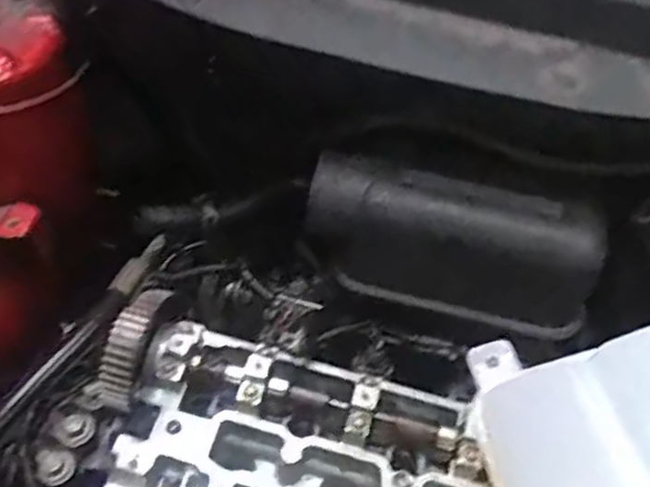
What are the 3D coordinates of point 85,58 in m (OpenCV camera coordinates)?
(-0.202, -0.156, 0.574)

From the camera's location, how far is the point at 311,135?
58.4 centimetres

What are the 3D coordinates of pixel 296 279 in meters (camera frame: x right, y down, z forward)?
(-0.031, 0.039, 0.731)

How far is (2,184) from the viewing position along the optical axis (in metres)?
0.595

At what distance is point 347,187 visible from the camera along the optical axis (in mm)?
530

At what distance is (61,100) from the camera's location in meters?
0.576

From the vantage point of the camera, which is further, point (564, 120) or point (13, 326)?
point (13, 326)

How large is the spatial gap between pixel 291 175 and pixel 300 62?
12.7cm

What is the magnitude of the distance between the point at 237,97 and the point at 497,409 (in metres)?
0.337

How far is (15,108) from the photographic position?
0.565 meters

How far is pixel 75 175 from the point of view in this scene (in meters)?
0.605

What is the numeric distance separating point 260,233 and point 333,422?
20.0 cm

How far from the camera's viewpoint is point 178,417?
577 millimetres

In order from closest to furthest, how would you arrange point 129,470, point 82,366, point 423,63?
point 423,63 < point 129,470 < point 82,366

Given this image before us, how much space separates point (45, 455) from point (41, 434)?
38 mm

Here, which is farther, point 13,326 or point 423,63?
point 13,326

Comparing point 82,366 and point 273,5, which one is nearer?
point 273,5

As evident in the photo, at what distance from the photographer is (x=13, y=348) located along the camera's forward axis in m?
0.644

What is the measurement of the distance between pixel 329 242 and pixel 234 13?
0.190 meters

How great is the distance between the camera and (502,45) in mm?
463

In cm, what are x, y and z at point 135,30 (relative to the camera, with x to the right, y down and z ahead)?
(-15.2, -17.0, 54.7)

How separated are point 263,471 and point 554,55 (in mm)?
405

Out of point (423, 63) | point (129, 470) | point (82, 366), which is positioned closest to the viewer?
point (423, 63)
